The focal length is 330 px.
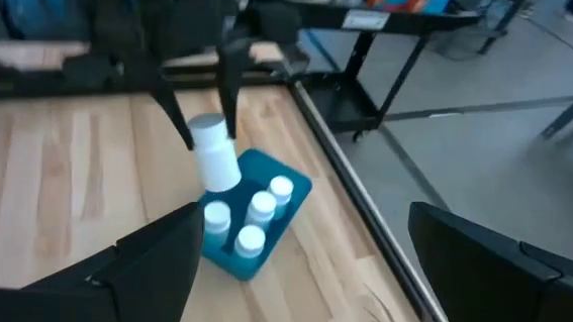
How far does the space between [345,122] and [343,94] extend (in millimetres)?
269

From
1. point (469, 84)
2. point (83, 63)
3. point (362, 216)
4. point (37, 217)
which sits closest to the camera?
point (83, 63)

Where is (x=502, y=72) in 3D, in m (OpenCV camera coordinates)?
(2.127, -0.874, 3.223)

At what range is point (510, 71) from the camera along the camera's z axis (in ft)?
10.749

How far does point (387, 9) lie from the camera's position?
1340 millimetres

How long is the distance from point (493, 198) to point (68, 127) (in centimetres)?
220.6

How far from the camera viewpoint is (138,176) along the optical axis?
0.545 m

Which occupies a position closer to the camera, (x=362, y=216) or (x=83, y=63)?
(x=83, y=63)

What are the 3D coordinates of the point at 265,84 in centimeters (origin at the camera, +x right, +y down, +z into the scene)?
(-5.1, -18.4, 79.1)

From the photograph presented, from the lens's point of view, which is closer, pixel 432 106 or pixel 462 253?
pixel 462 253

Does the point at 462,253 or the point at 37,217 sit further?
the point at 37,217

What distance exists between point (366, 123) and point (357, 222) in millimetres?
1371

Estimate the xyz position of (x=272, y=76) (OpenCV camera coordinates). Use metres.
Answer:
(-0.034, -0.204, 0.792)

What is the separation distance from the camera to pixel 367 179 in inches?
73.13

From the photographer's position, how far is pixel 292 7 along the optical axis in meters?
1.178

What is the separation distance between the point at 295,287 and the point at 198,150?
0.280m

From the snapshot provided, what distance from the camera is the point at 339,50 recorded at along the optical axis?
2.619 metres

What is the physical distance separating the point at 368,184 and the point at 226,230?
1472 millimetres

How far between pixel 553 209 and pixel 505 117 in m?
0.902

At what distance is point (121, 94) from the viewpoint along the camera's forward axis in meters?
0.663

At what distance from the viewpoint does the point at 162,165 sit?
0.569m

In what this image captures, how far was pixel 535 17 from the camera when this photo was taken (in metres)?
4.168

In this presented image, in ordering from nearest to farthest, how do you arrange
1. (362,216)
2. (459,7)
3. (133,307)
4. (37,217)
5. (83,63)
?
(133,307) → (83,63) → (37,217) → (362,216) → (459,7)
